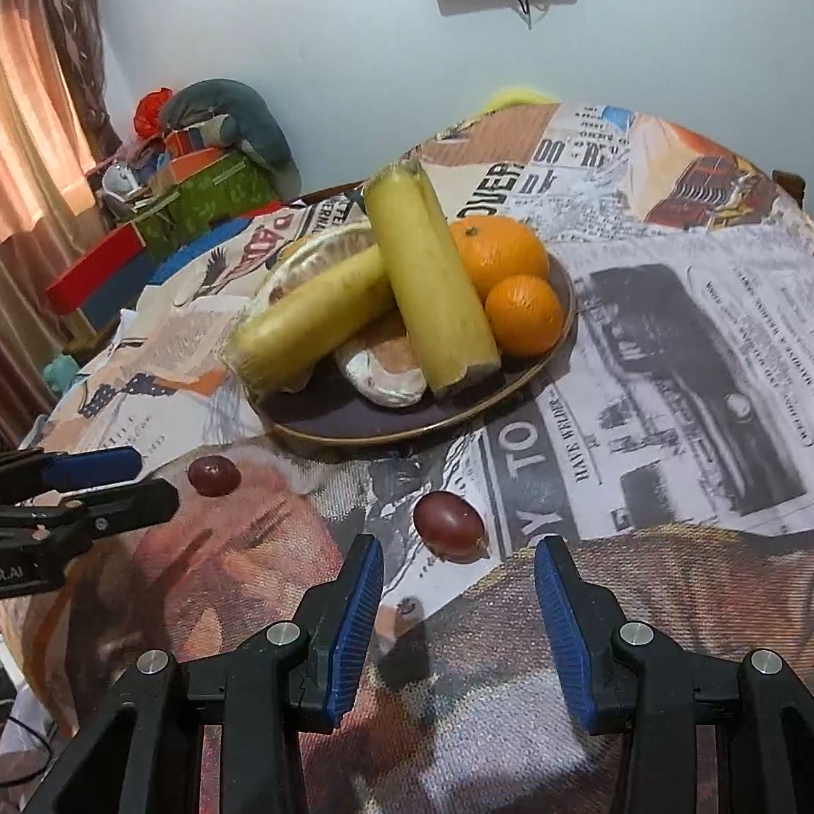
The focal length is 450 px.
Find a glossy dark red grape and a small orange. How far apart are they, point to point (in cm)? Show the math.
Glossy dark red grape: pixel (212, 475), depth: about 19.8 cm
Small orange: pixel (526, 318), depth: about 18.4 cm
Offset across the image: about 16.4 cm
Depth offset = 19.8 - 18.4 = 1.4 cm
Distance = sqrt(offset across the image^2 + depth offset^2) = sqrt(16.4^2 + 1.4^2) = 16.5 cm
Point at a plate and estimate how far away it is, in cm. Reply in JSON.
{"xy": [329, 413], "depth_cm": 21.7}
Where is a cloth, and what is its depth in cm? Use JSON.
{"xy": [458, 783], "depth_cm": 10.1}
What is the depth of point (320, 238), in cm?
22.2
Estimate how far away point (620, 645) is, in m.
0.072
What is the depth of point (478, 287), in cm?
20.8
